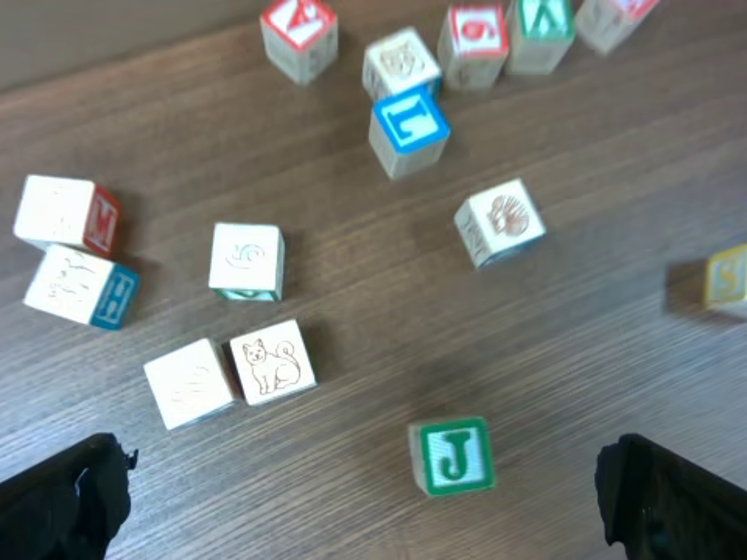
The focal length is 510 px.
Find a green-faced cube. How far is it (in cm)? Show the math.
Position in the image: (448, 442)
Edge pixels: (413, 462), (490, 450)
Span in pixels = sqrt((490 - 413)^2 + (462 - 450)^2) = 78 px
Physical span: about 3.4 cm
Distance = focal length * physical span / span in pixels = 510 * 3.4 / 78 = 22.2 cm
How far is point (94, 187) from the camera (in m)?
0.232
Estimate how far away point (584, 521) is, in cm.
24.3
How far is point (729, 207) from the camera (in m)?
0.289
